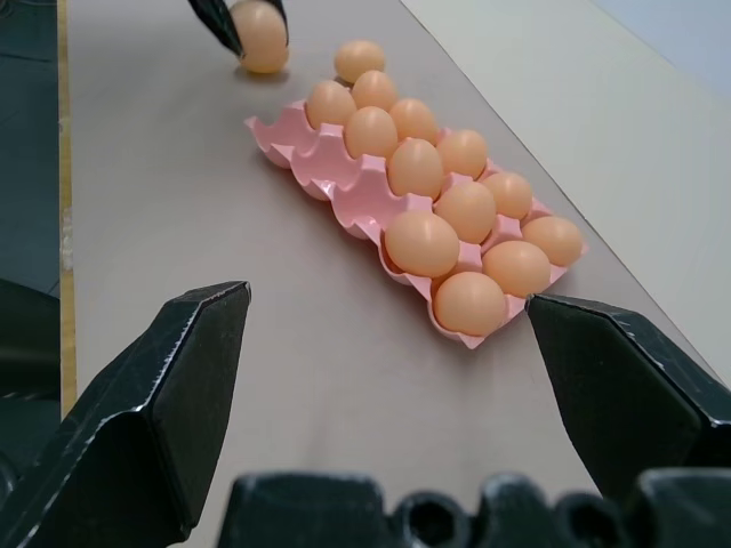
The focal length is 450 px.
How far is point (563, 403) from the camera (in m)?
0.09
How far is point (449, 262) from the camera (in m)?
0.27
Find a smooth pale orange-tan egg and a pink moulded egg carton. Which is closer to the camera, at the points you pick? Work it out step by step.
Smooth pale orange-tan egg: at (423, 244), depth ≈ 26.4 cm
Pink moulded egg carton: at (326, 171), depth ≈ 32.7 cm
Depths: 26.4 < 32.7
Closer to the camera: smooth pale orange-tan egg
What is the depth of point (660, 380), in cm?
6.2
